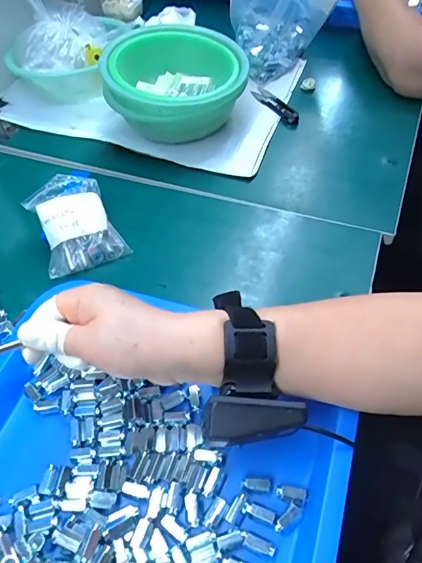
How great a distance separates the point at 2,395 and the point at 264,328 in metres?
0.242

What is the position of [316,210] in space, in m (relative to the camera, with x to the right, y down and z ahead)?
(0.121, -0.082, 0.502)

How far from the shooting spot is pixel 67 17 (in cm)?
64.1

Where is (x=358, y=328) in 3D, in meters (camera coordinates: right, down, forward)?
(0.100, 0.032, 0.296)

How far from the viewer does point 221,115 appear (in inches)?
22.70

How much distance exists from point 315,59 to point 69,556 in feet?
2.403

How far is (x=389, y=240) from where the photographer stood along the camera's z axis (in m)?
0.480

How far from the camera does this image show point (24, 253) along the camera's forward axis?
0.479m

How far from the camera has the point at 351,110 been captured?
2.036ft

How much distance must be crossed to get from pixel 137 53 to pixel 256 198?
275mm

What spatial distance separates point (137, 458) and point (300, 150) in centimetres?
43.2

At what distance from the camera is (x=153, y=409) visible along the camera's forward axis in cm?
36.5

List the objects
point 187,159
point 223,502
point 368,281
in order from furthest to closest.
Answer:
1. point 187,159
2. point 368,281
3. point 223,502

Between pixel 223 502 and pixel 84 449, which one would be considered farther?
pixel 84 449

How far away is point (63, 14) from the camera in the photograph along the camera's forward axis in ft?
2.099

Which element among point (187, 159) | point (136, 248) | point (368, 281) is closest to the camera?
point (368, 281)

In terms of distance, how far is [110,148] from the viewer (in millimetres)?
593

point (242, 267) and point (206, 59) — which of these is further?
point (206, 59)

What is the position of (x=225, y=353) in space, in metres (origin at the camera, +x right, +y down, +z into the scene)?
(0.010, 0.048, 0.292)

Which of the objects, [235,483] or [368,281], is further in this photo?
[368,281]

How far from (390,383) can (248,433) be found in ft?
0.348

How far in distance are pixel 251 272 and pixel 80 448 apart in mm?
233

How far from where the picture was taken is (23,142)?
62.3cm
